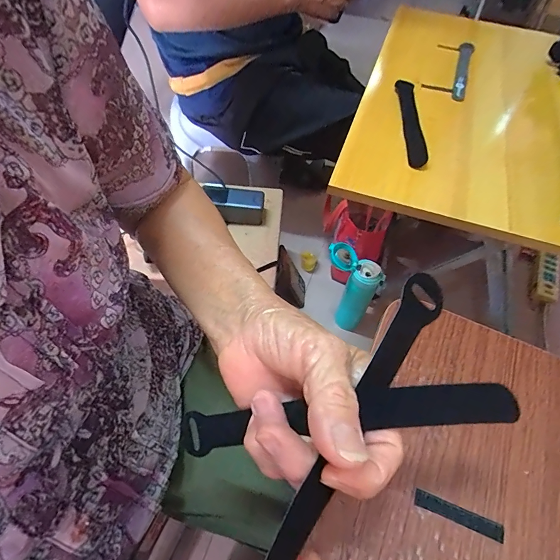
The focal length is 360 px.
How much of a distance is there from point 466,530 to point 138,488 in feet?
0.757

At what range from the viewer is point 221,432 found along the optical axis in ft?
0.721

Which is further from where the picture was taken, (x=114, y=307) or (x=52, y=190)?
(x=114, y=307)

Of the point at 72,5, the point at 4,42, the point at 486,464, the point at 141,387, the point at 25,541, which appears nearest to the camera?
the point at 4,42

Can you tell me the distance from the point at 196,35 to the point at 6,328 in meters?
0.718

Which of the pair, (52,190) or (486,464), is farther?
(486,464)

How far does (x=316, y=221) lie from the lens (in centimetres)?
131.6

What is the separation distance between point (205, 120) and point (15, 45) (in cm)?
69.7

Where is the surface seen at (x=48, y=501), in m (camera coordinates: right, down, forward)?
(-0.132, 0.126, 0.206)

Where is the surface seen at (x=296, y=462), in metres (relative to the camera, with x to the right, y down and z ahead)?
(0.007, 0.081, 0.160)

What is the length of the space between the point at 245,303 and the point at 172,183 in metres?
0.142

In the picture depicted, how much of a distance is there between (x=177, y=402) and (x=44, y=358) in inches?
6.14

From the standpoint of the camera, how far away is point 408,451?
24.9 centimetres

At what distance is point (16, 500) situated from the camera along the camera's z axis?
0.200 m

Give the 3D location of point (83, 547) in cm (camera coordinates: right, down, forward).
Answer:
(-13.6, 18.4, 24.8)

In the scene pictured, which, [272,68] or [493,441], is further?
[272,68]

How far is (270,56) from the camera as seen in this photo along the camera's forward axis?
719 mm

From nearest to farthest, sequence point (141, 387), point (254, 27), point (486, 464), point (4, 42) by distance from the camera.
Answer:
1. point (4, 42)
2. point (486, 464)
3. point (141, 387)
4. point (254, 27)

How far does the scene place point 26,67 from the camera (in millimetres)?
163

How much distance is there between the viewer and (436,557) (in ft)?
0.722

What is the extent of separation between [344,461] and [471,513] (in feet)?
0.510

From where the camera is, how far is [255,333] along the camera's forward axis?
19.7 centimetres

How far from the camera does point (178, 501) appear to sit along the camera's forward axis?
0.345 meters
